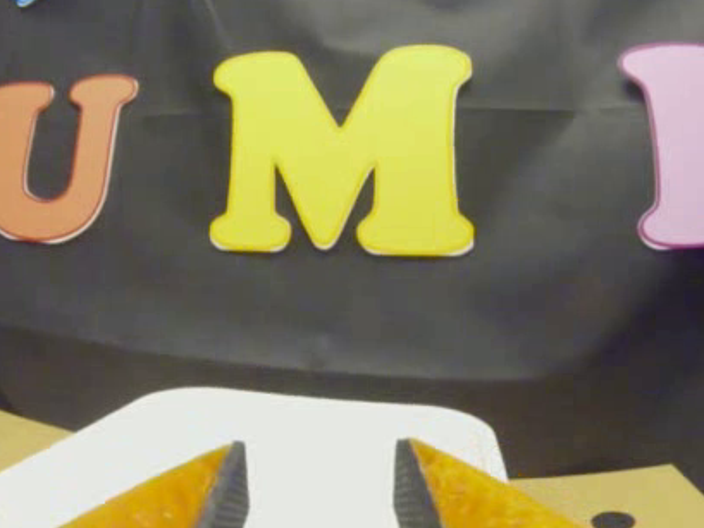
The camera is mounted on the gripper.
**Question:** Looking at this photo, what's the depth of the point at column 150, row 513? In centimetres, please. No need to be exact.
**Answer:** Around 11 cm.

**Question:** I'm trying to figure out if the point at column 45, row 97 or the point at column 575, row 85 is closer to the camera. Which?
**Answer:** It's the point at column 575, row 85.

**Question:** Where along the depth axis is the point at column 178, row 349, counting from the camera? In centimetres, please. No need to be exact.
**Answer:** 76 cm from the camera.

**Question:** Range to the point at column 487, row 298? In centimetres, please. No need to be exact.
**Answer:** Depth: 68 cm.

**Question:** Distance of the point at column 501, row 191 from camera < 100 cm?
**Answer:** Yes.

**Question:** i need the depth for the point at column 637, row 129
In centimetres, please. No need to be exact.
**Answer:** Close to 62 cm.

